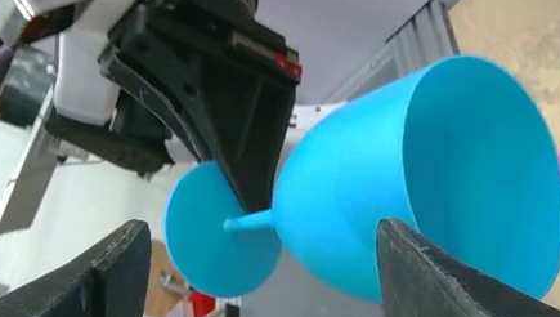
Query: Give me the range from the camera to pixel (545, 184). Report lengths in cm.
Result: 19.1 centimetres.
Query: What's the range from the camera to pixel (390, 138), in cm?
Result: 16.0 centimetres.
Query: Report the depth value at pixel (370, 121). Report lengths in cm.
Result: 17.3 centimetres.
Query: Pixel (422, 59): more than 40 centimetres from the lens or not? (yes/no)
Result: Yes.
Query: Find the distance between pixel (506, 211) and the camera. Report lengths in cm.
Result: 19.3 centimetres.
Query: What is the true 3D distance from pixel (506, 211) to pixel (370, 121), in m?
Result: 0.062 metres.
